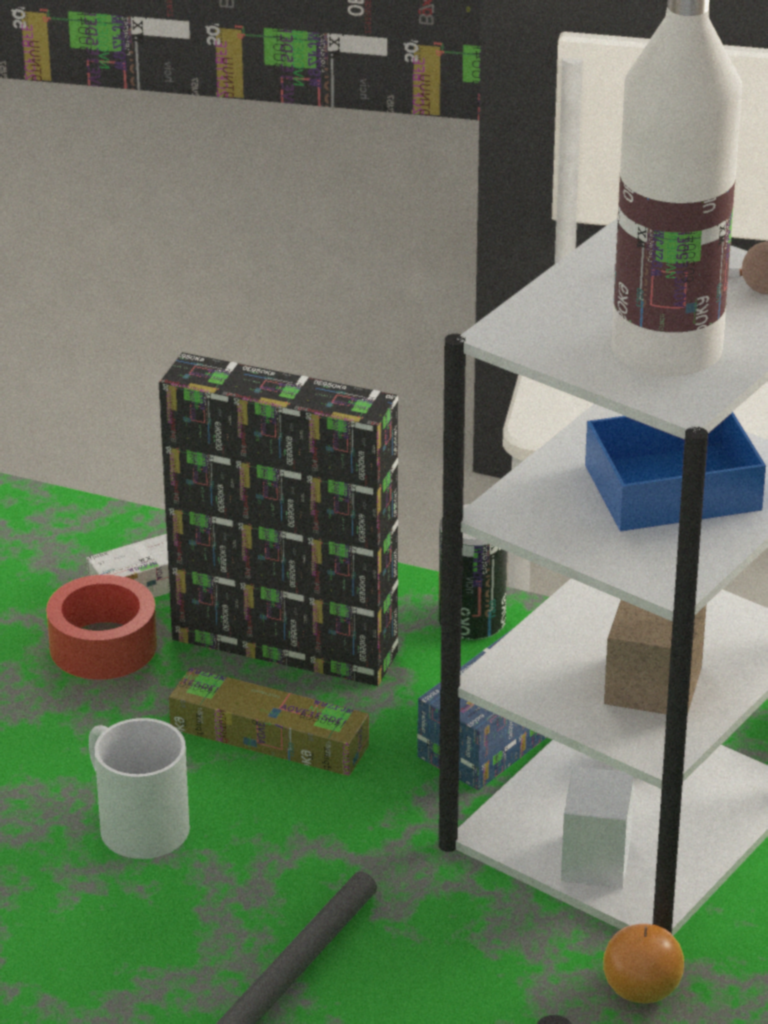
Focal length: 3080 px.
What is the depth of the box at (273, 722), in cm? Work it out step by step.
True size: about 19.0 cm
Edges: (169, 696), (367, 747)
Apparent size = sqrt((367 - 169)^2 + (747 - 696)^2) = 204 px
Distance = focal length * true size / apparent size = 3080 * 19.0 / 204 = 286.9 cm
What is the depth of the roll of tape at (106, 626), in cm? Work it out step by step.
True size: about 10.2 cm
Edges: (48, 630), (155, 624)
Apparent size = sqrt((155 - 48)^2 + (630 - 624)^2) = 107 px
Distance = focal length * true size / apparent size = 3080 * 10.2 / 107 = 293.6 cm
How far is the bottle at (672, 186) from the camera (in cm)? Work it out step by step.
True size: about 8.8 cm
Edges: (619, 184), (734, 190)
Apparent size = sqrt((734 - 619)^2 + (190 - 184)^2) = 115 px
Distance = focal length * true size / apparent size = 3080 * 8.8 / 115 = 235.7 cm
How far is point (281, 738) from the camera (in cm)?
283.9
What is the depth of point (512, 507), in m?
2.559
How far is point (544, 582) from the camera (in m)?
4.541
